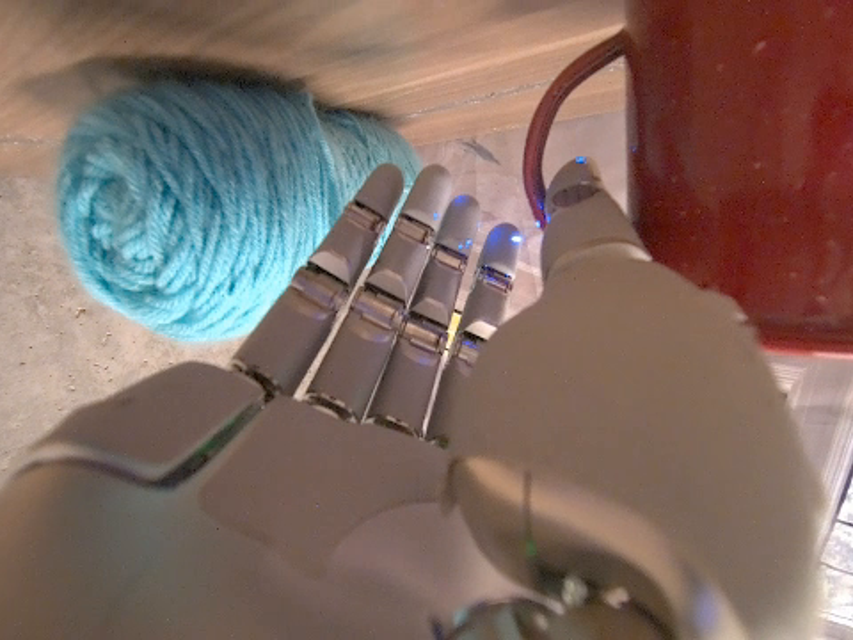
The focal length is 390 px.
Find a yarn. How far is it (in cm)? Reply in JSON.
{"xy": [183, 203], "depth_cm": 13.5}
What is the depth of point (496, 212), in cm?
53.3
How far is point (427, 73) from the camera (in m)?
0.194
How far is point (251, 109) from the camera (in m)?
0.157
